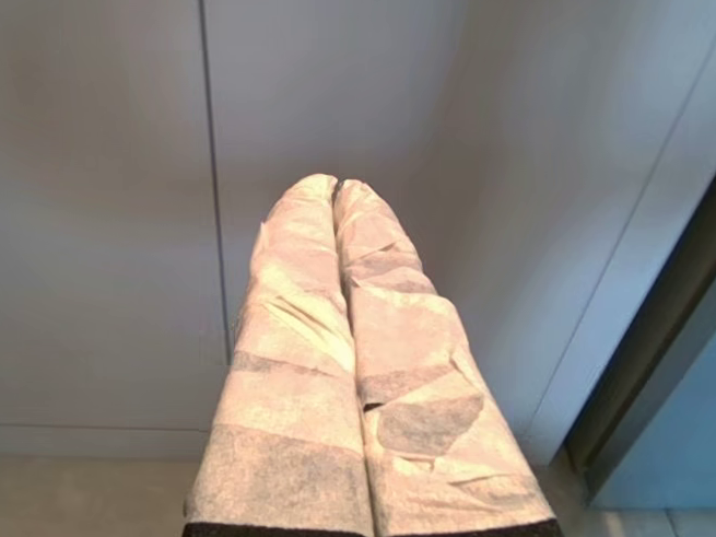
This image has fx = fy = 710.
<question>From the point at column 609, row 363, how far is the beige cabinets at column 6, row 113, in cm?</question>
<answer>roughly 89 centimetres</answer>
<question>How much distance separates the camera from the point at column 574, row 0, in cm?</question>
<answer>63 centimetres.</answer>
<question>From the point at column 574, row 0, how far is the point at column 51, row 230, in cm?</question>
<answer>Best guess: 58 centimetres.</answer>
